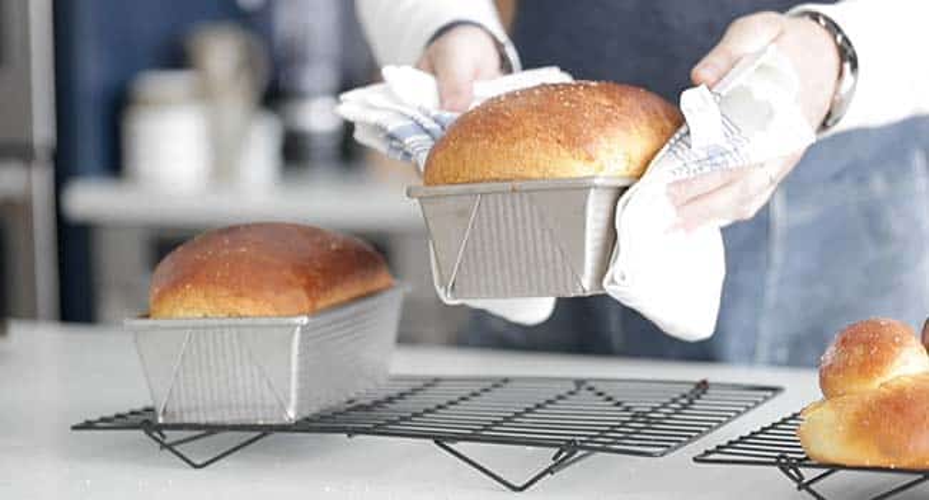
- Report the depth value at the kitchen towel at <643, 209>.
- Depth: 1.43 metres.
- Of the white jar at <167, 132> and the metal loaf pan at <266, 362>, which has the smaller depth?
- That's the metal loaf pan.
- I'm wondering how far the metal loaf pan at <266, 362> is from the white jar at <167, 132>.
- It's about 1.86 metres.
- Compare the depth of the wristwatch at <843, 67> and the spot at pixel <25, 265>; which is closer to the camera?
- Going with the wristwatch at <843, 67>.
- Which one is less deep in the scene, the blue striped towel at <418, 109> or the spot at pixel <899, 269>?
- The blue striped towel at <418, 109>.
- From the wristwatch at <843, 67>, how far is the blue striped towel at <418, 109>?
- About 0.29 metres.
